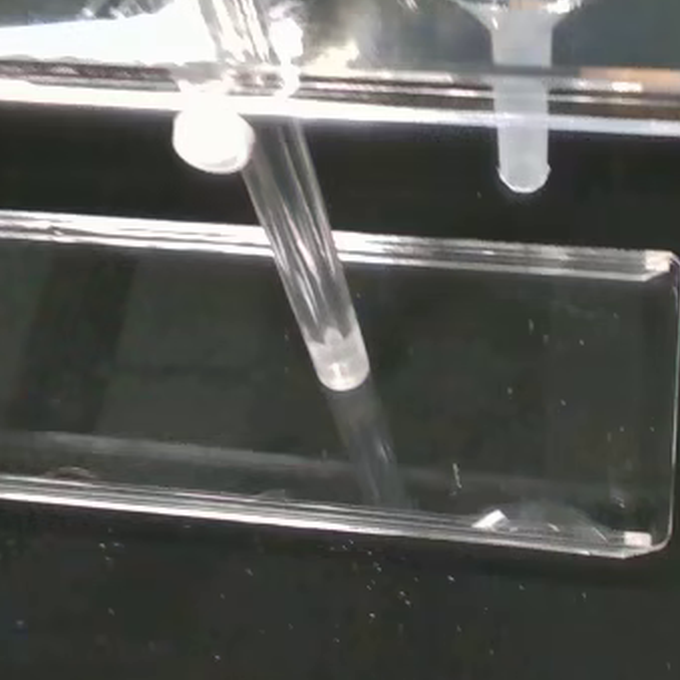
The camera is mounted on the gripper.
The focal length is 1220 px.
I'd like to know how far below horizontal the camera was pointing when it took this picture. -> 60 degrees
